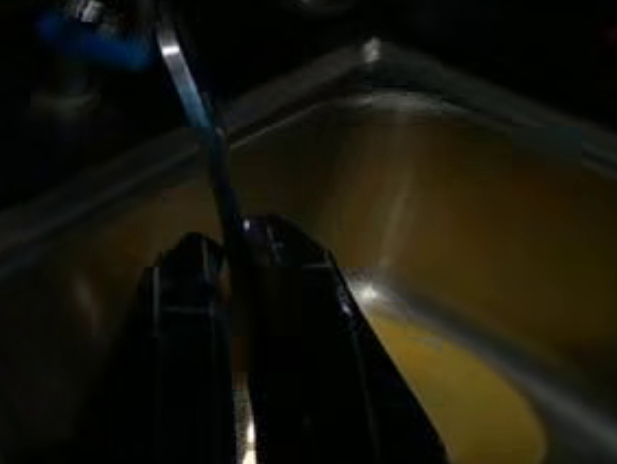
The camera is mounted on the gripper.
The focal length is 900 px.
The point at x=53, y=254 appears at a camera distance of 47.2 centimetres.
The camera is separated from the point at x=594, y=307 by 64.3 centimetres.
From the look of it, the point at x=580, y=375 is 66.5 centimetres from the camera.
The distance between the lens and the point at x=480, y=246 is 67.0 centimetres.
